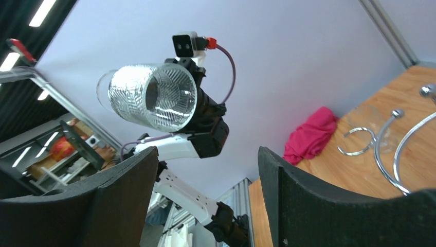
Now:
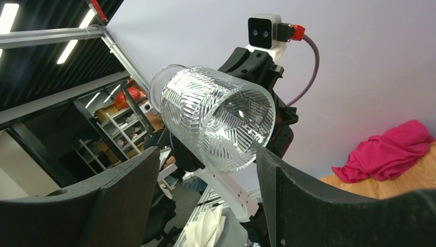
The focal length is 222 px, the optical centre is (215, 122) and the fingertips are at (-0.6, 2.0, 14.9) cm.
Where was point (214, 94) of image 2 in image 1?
[149, 73]
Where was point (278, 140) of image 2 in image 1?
[217, 132]
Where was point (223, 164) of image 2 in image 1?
[168, 127]
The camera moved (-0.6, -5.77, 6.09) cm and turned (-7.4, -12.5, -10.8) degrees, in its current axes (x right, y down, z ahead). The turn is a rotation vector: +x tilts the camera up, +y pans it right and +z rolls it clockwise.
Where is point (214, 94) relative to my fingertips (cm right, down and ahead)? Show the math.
Match in image 1: (149, 73)
Lens distortion: small
With the camera's turn undone = (149, 73) rotated by (7.4, 12.5, 10.8) degrees = (210, 37)
Shift in y = 37 - 94 = -57 px
Pixels from centre = 37 - 122 = -85 px
Depth = (focal length * move down - pixels from centre * move ahead) / shift = (222 * (-5.77) - (-85) * 6.09) / (-57) = (-1280.94 - (-517.65)) / (-57) = -763.29 / (-57) = 13.4 cm
Right of the camera = (x - centre x) * depth / focal length = (214 - 215) * 13.4 / 222 = -0.1 cm
Down from the camera = (y - centre y) * depth / focal length = (94 - 122) * 13.4 / 222 = -1.7 cm
From the fingertips = (right, down, depth) - fingertips = (-0.1, -1.7, 13.4) - (-0.6, 2.0, 14.9) = (0.5, -3.7, -1.5) cm
Between the fingers? no
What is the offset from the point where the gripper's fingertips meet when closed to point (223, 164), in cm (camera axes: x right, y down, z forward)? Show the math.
Match in image 1: (168, 127)
Lens distortion: small
With the camera's turn undone = (168, 127) rotated by (7.4, 12.5, 10.8) degrees = (219, 94)
Shift in y = 94 - 164 = -70 px
Pixels from centre = 94 - 122 = -28 px
Depth = (focal length * move down - pixels from centre * move ahead) / shift = (222 * (-5.77) - (-28) * 6.09) / (-70) = (-1280.94 - (-170.52)) / (-70) = -1110.42 / (-70) = 15.9 cm
Right of the camera = (x - centre x) * depth / focal length = (223 - 215) * 15.9 / 222 = 0.6 cm
Down from the camera = (y - centre y) * depth / focal length = (164 - 122) * 15.9 / 222 = 3.0 cm
From the fingertips = (right, down, depth) - fingertips = (0.6, 3.0, 15.9) - (-0.6, 2.0, 14.9) = (1.2, 1.0, 1.0) cm
Between the fingers? maybe
